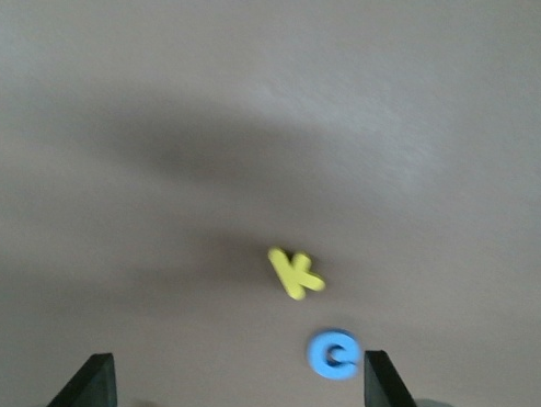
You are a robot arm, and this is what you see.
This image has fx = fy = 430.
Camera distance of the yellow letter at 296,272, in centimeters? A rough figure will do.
26
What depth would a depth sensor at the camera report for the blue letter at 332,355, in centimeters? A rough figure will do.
27
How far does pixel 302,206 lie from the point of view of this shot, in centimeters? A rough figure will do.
26
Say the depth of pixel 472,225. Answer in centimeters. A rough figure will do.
25
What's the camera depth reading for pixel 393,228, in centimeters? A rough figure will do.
26
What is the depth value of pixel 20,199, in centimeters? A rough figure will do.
26
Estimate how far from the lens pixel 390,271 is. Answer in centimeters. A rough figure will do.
26
